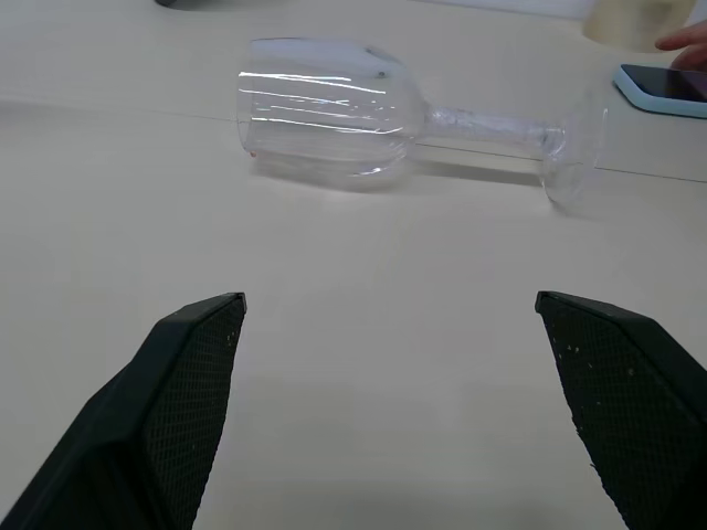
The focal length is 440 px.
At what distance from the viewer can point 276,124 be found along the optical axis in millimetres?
243

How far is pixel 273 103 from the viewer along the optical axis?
0.24 metres

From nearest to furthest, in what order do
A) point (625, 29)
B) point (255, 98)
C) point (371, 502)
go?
1. point (371, 502)
2. point (255, 98)
3. point (625, 29)

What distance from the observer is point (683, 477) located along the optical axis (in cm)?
6.0

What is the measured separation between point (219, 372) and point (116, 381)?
0.075 feet

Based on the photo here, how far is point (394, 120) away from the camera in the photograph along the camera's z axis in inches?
9.43

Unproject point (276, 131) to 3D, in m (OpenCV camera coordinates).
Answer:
(-0.040, -0.077, 0.245)

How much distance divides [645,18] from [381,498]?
0.61m

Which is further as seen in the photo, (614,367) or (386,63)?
(386,63)

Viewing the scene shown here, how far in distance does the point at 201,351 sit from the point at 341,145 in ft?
0.63

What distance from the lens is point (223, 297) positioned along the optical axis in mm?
96

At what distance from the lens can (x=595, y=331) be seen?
0.08 metres

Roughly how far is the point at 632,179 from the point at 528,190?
3.51 inches

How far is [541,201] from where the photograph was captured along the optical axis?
10.45 inches

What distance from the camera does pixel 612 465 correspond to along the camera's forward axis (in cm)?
7.4

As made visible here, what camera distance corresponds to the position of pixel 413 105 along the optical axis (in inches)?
9.46

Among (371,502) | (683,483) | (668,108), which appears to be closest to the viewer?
(683,483)

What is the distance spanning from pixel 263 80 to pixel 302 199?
0.224ft

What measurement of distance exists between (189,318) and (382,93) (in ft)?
0.65

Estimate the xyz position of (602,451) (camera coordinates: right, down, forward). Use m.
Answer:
(0.046, 0.033, 0.077)

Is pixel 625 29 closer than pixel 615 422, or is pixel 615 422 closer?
pixel 615 422

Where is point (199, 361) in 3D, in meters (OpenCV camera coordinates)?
(-0.025, 0.016, 0.074)
